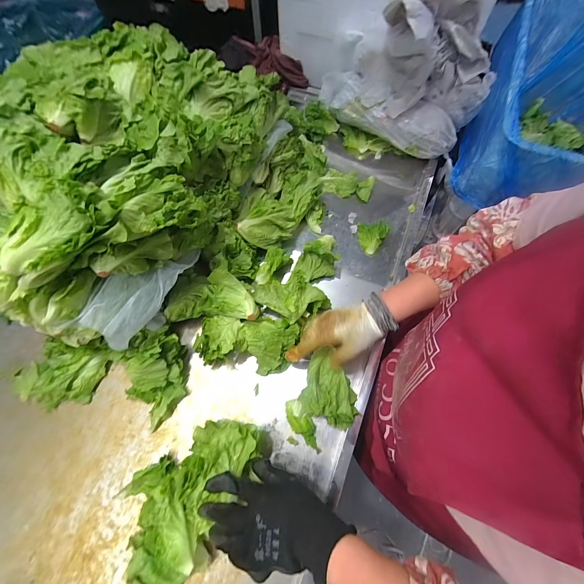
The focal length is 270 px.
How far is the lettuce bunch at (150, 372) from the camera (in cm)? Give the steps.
Edge pixels: (154, 330), (154, 431)
True size ≈ 16.9 cm
Size in pixels = 431 - 330 = 101 px
Distance = focal length * true size / size in pixels = 270 * 16.9 / 101 = 45.2 cm
